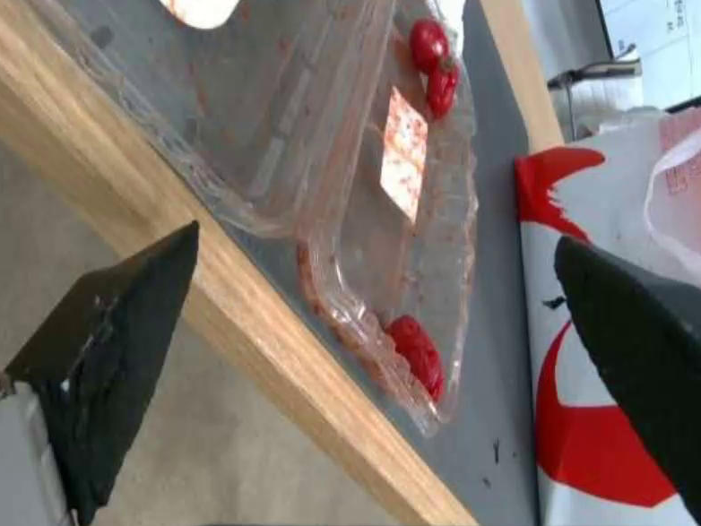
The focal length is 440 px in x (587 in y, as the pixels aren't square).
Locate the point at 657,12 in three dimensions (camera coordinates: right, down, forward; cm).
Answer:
(192.2, -117.6, 270.8)

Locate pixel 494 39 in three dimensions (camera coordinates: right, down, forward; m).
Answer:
(0.161, -0.188, 0.485)

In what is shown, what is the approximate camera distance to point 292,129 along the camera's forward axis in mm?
177

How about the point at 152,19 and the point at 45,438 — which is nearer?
the point at 45,438

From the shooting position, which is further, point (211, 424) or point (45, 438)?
point (211, 424)

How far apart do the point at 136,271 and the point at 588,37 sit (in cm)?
363.5

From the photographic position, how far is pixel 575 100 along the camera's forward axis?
213.2 centimetres

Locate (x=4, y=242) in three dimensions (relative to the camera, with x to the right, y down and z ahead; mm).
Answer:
(-581, -26, 710)

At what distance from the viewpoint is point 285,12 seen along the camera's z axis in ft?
0.601

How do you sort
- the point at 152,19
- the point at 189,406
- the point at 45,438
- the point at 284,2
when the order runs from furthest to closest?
the point at 189,406
the point at 284,2
the point at 152,19
the point at 45,438

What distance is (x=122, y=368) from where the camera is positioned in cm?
8.6

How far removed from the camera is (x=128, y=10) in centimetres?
12.6

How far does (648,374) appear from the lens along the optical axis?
0.090 m

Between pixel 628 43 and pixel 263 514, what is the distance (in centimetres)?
314.7

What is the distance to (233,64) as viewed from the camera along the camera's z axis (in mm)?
157

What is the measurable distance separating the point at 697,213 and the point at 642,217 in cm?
3.6

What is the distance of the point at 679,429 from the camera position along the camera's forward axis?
0.274ft

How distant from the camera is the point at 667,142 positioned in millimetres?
352

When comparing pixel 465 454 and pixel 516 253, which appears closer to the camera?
pixel 465 454

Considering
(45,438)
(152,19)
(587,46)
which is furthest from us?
(587,46)

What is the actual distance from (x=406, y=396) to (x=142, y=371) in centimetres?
10.8

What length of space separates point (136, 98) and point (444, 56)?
193 millimetres

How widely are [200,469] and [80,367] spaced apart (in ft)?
3.168
